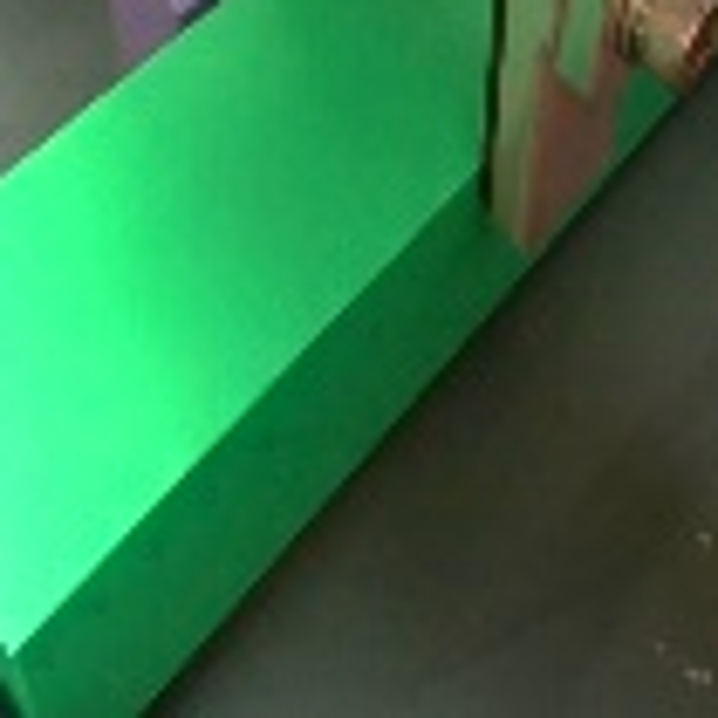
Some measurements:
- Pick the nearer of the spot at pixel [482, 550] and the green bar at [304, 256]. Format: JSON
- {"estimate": "green bar at [304, 256]"}
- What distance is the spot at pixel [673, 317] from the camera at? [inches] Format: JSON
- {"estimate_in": 7.2}
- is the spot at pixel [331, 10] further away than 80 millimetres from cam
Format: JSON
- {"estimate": true}
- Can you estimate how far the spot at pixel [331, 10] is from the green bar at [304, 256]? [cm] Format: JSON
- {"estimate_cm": 3.4}
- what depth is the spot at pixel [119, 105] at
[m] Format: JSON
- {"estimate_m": 0.144}
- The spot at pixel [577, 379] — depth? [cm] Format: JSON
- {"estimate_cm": 17.6}
